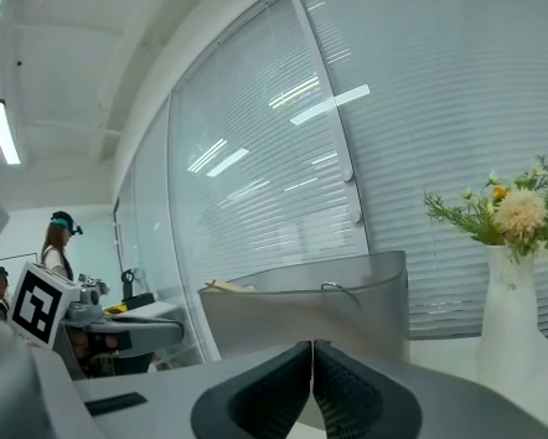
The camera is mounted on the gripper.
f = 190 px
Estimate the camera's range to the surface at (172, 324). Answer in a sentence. In this image, the depth of the surface at (172, 324) is roughly 18.9 centimeters.
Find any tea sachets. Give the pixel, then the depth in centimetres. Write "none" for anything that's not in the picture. none
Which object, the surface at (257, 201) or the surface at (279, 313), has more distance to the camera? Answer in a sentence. Comparing how far the surface at (257, 201) and the surface at (279, 313) are from the camera, the farther is the surface at (257, 201).
